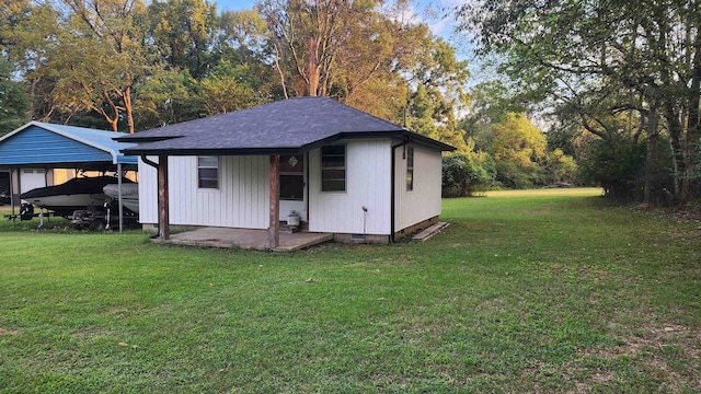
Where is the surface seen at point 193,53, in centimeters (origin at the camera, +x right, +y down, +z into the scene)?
(-1226, -1123, 3150)

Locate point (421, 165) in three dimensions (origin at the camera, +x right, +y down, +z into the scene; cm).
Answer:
(180, -79, 1027)

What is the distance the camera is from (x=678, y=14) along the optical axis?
6.13m

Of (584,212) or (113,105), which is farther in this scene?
(113,105)

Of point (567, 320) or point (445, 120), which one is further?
point (445, 120)

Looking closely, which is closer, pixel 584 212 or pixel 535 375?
pixel 535 375

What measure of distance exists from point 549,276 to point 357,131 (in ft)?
13.8

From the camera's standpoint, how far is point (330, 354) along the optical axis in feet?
9.84

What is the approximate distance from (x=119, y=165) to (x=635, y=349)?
36.0ft

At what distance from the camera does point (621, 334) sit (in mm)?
3377

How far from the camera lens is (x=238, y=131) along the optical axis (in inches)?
329

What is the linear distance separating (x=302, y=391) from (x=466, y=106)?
118ft

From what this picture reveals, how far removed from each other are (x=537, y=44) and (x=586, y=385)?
650 cm

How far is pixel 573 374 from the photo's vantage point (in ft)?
8.84

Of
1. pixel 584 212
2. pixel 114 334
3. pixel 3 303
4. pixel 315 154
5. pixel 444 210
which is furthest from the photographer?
pixel 444 210

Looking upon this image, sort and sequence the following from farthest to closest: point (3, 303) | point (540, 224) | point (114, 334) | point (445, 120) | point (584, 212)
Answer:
point (445, 120), point (584, 212), point (540, 224), point (3, 303), point (114, 334)

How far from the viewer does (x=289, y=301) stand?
424 cm

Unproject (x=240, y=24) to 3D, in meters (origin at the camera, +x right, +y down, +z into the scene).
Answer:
(-8.22, -12.88, 30.16)

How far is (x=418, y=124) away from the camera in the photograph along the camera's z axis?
3116 centimetres

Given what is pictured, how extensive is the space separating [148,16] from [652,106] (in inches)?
1212

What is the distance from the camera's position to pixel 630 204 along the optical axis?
610 inches

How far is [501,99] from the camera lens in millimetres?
17547

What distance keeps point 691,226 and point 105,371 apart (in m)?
12.0
